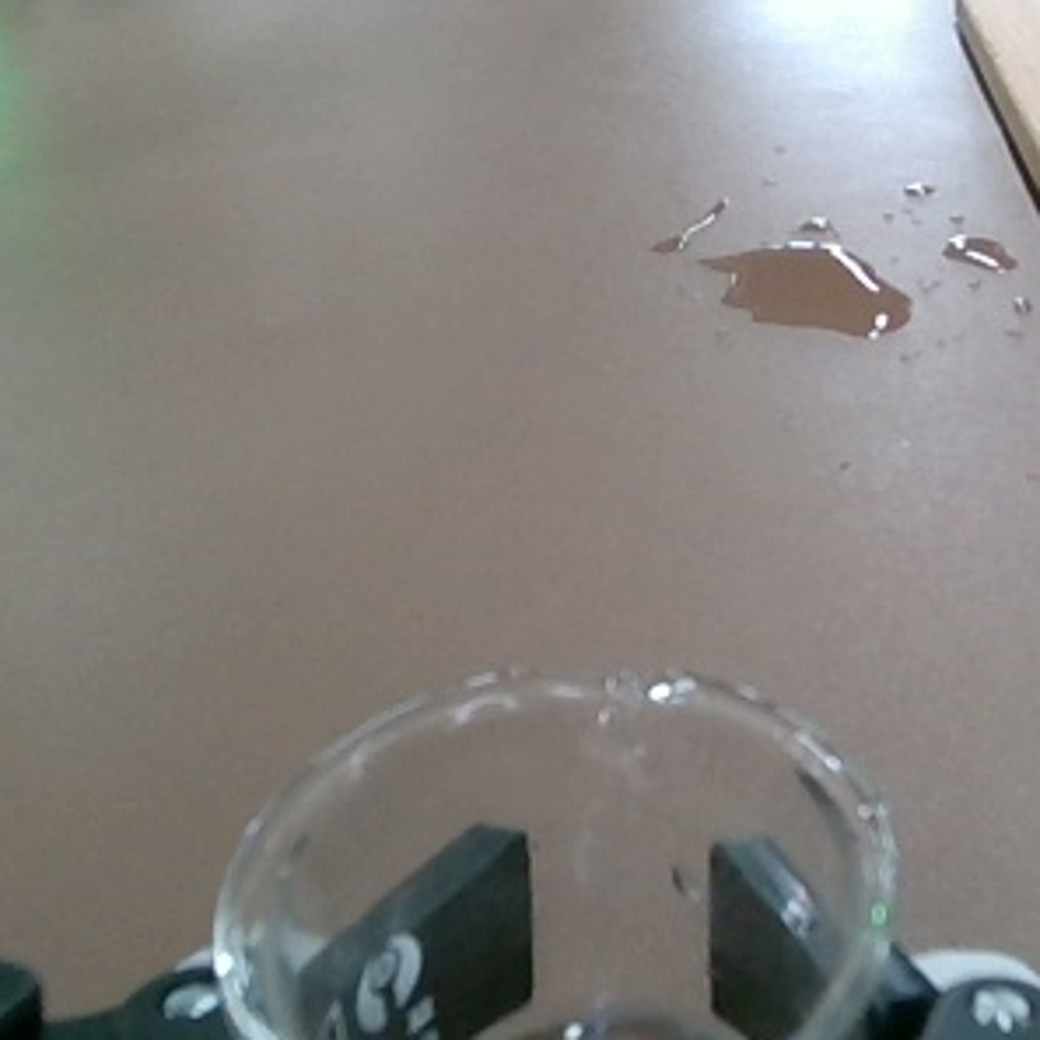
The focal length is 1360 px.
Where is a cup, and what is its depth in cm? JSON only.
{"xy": [555, 933], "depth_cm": 15.6}
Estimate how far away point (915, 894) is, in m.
0.196
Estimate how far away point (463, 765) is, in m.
0.150
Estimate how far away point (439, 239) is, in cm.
44.0
